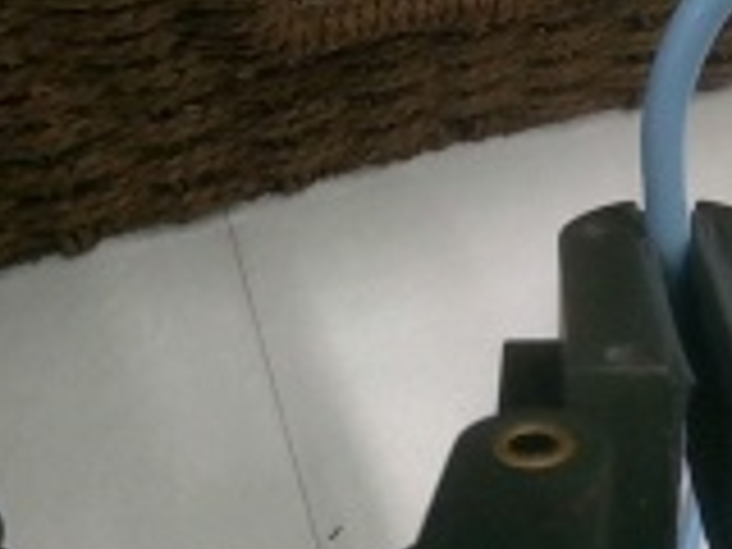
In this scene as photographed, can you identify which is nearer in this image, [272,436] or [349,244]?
[272,436]

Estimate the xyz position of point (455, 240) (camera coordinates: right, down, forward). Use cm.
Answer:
(2.4, -0.9, 26.1)

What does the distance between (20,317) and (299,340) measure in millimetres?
66

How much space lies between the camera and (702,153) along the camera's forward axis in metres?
0.269

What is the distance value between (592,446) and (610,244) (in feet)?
0.116

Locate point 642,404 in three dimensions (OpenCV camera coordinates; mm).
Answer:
(21, 10, 75)

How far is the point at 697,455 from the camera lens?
0.285 feet

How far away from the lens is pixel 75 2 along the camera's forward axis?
0.193 metres

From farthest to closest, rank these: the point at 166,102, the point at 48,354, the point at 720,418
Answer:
the point at 48,354
the point at 166,102
the point at 720,418

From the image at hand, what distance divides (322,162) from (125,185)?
0.047 meters

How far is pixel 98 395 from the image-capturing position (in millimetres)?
248

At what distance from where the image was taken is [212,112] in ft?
0.790

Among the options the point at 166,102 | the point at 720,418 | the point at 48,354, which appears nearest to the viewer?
the point at 720,418

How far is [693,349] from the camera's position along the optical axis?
0.093 metres

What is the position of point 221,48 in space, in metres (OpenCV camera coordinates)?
(-0.029, -0.047, 0.215)

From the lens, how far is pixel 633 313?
0.084 metres

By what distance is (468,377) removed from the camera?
24.1cm

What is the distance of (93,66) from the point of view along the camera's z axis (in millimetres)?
217

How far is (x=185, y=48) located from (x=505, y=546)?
173mm

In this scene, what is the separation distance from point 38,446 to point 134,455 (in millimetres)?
21

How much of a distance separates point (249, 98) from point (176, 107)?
0.016 metres

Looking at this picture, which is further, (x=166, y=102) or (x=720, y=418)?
(x=166, y=102)

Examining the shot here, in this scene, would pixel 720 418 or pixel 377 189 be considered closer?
pixel 720 418
